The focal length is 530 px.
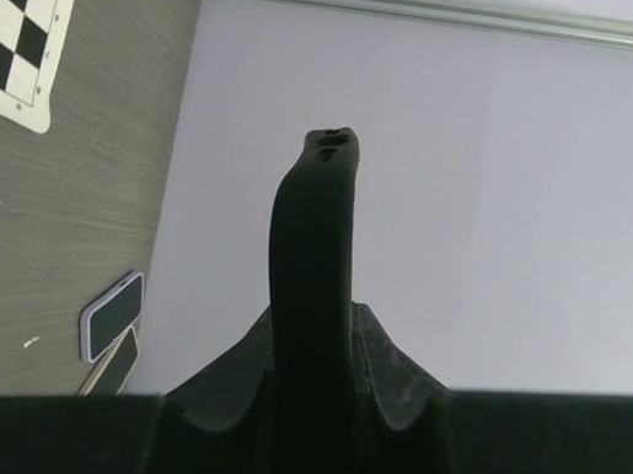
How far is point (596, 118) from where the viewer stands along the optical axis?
2.776 feet

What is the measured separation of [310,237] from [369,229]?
786 millimetres

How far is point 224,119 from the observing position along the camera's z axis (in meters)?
0.886

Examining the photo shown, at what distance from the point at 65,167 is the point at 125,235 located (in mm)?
189

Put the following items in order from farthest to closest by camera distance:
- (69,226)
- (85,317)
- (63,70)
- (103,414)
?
1. (85,317)
2. (69,226)
3. (63,70)
4. (103,414)

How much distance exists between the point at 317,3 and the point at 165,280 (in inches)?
20.68

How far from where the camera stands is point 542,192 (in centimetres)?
84.7

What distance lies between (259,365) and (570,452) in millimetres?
68

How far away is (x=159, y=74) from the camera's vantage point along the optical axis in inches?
30.36

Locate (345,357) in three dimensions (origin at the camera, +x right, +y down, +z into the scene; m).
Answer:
(0.005, 0.019, 0.084)

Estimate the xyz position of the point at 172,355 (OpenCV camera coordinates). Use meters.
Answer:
(-0.236, 0.195, 0.875)

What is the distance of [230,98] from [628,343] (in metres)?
0.755

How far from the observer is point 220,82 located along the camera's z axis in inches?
35.03

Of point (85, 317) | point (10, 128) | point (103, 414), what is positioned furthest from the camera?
point (85, 317)

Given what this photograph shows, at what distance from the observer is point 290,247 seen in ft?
0.271

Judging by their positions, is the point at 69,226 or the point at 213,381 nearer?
the point at 213,381

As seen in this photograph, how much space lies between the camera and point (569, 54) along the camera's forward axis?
0.853 metres

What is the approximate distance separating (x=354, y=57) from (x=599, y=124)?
0.411m

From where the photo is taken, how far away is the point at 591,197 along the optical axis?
2.760 feet

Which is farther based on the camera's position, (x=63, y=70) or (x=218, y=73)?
(x=218, y=73)

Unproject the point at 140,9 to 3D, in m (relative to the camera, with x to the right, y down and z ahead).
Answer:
(-0.226, -0.294, 0.686)

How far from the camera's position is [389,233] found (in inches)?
33.87

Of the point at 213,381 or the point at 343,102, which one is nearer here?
the point at 213,381
